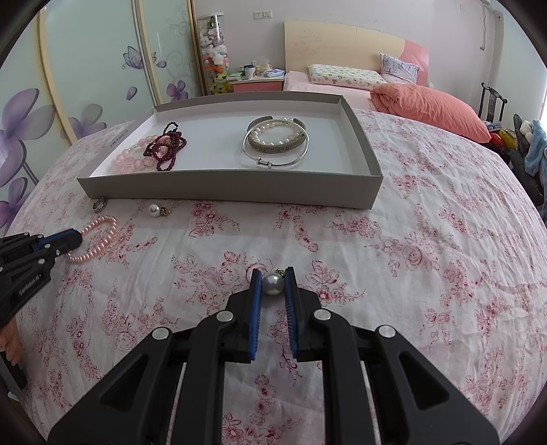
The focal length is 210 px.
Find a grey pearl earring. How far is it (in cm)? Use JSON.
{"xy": [272, 284], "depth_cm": 12.1}
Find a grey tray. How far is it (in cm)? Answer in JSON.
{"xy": [219, 187], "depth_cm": 16.1}
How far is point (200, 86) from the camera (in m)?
1.808
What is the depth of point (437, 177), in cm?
19.2
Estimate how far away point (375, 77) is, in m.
1.320
